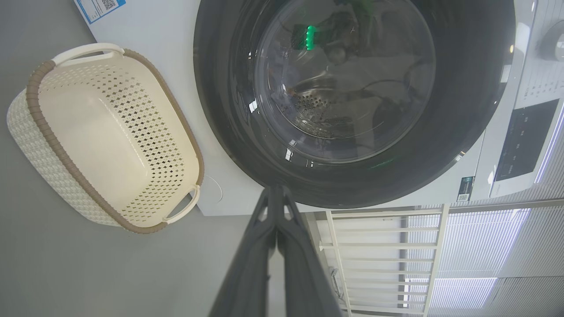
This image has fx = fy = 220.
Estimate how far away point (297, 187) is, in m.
0.428
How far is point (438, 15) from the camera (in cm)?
26.6
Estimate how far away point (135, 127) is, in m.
0.452
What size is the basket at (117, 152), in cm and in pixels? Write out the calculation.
Actual span ≈ 27.8 cm
Endpoints: (54, 57), (166, 225)
Span in pixels = √((166 - 54)² + (225 - 57)²) = 202 px
